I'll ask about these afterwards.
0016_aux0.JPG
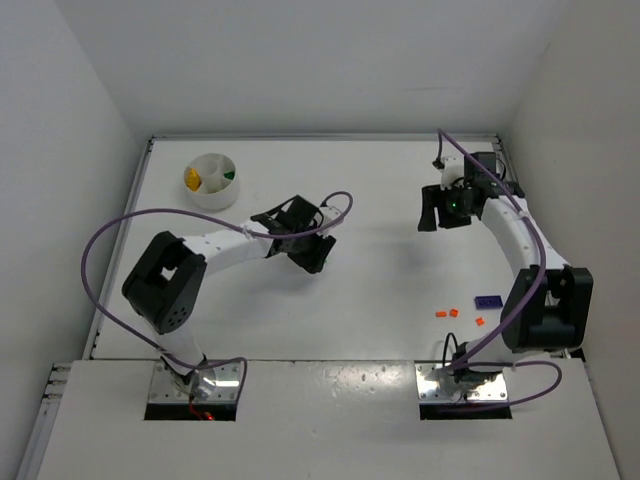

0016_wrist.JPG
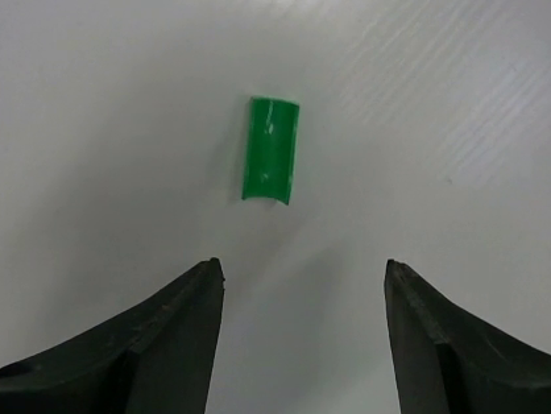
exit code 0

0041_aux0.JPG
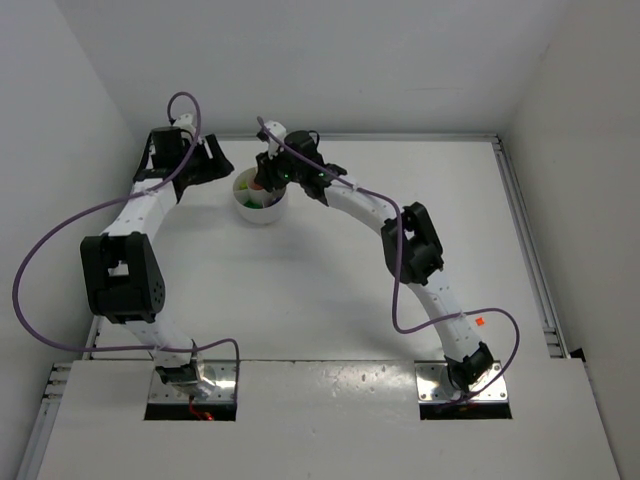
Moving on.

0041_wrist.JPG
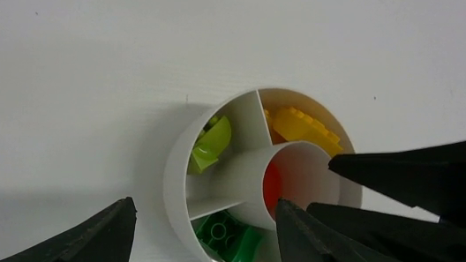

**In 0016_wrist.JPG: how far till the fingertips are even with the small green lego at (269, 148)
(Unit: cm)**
4.3

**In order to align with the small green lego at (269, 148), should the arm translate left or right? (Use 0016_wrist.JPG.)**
left

